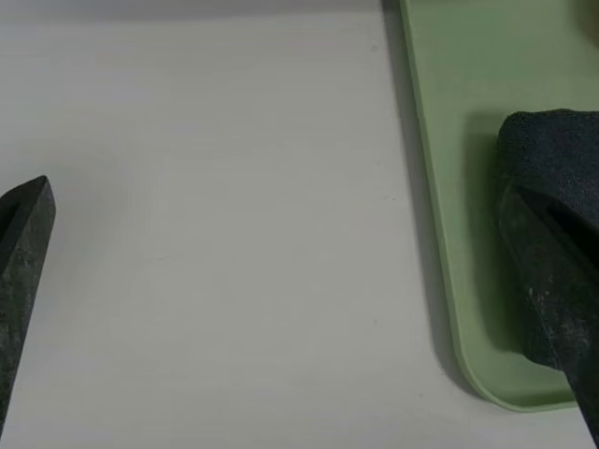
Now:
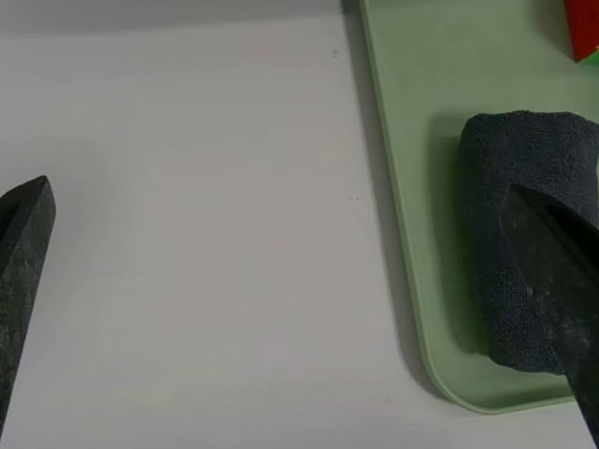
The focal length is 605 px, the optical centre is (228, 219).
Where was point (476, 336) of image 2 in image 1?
[510, 334]
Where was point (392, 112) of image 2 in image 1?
[430, 109]
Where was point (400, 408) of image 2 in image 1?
[433, 404]
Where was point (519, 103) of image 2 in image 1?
[557, 103]
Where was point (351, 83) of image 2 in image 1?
[390, 79]
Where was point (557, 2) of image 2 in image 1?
[597, 2]
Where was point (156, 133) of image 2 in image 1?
[196, 123]
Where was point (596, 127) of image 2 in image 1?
out of view
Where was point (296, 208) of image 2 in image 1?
[333, 201]
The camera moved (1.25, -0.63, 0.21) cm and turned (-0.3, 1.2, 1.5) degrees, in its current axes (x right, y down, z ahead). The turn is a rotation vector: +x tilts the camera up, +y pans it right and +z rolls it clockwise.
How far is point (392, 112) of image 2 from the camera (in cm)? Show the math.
In image 1: (430, 109)
Lens distortion: small
Without the rotation = (430, 109) rotated by (0.3, -1.2, -1.5) degrees = (413, 101)
Parallax in x = 413 - 392 = 21 px
Pixels from centre = 413 - 228 = 185 px
Depth = (focal length * move right - pixels from centre * move ahead) / parallax = (605 * 1.25 - 185 * 0.21) / 21 = (756.25 - 38.85) / 21 = 717.4 / 21 = 34.2 cm
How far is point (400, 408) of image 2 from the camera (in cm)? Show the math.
In image 1: (433, 404)
Lens distortion: small
Without the rotation = (433, 404) rotated by (0.3, -1.2, -1.5) degrees = (423, 394)
Parallax in x = 423 - 400 = 23 px
Pixels from centre = 423 - 228 = 195 px
Depth = (focal length * move right - pixels from centre * move ahead) / parallax = (605 * 1.25 - 195 * 0.21) / 23 = (756.25 - 40.95) / 23 = 715.3 / 23 = 31.1 cm
